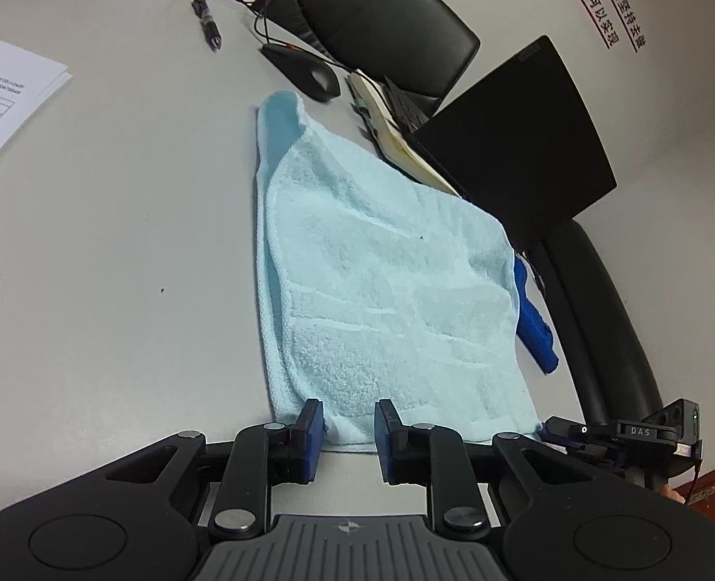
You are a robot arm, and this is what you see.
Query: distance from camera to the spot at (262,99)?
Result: About 31.6 cm.
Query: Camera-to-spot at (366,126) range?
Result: About 45.8 cm.
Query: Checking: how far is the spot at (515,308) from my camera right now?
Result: About 41.2 cm.
